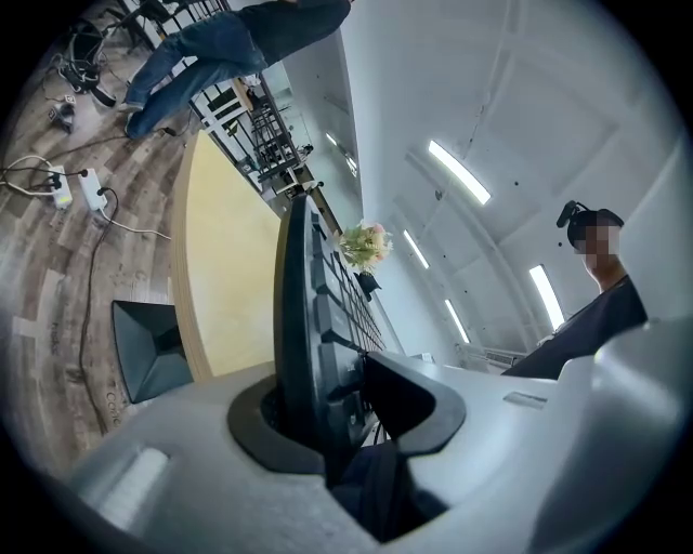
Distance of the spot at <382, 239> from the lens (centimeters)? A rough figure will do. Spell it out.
forty-five centimetres

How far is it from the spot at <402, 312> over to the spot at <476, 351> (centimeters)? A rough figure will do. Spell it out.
two hundred forty-eight centimetres

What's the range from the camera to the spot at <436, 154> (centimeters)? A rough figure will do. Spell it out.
one hundred ninety-five centimetres

